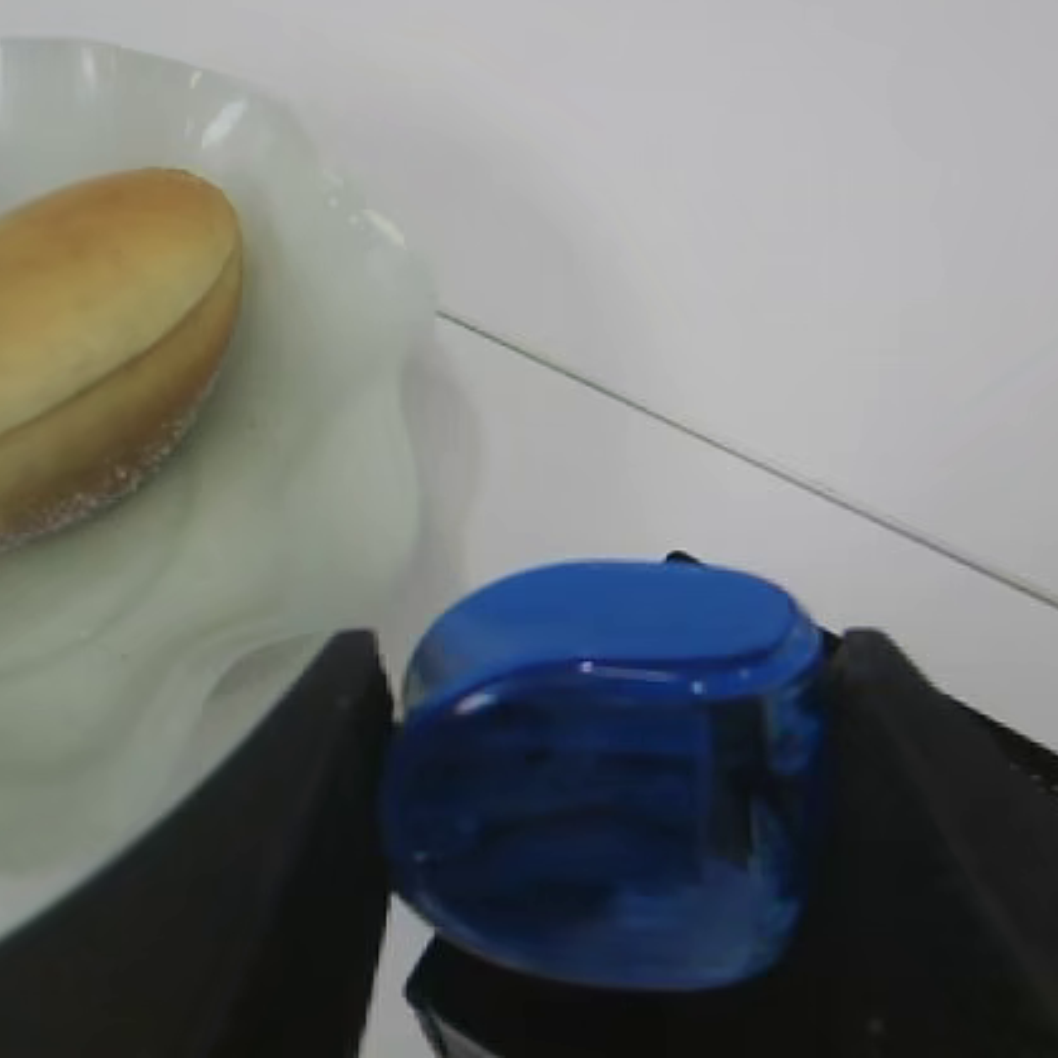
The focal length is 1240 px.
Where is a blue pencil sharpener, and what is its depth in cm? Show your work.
Pixel: (607, 773)
Opposite edges: (579, 982), (625, 561)
Span in pixels = √((625 − 579)² + (982 − 561)²) = 424 px
True span ≈ 3.9 cm
Depth = focal length × true span / span in pixels = 1240 × 3.9 / 424 = 11.4 cm
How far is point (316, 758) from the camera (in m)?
0.09
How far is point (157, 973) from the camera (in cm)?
6.7
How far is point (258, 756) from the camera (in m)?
0.09
